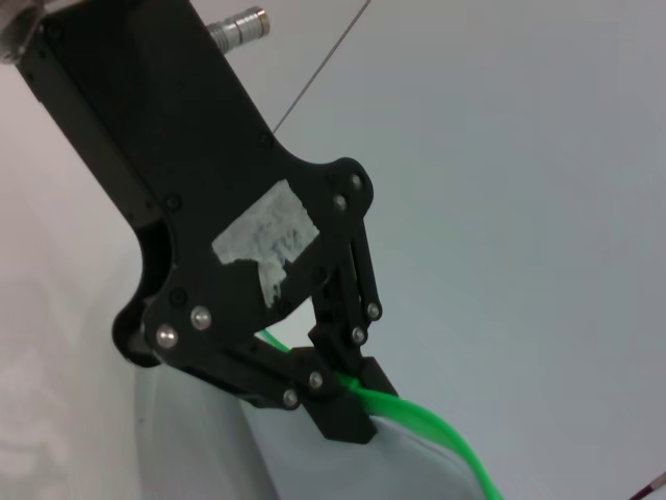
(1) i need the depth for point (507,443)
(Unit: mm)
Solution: 442 mm
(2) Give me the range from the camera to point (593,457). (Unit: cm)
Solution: 40.4 cm
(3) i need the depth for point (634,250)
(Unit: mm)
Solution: 386 mm
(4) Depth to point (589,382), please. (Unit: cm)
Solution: 40.6 cm
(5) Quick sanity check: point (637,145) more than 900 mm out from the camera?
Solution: no
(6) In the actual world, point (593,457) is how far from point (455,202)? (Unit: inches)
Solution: 7.6 in
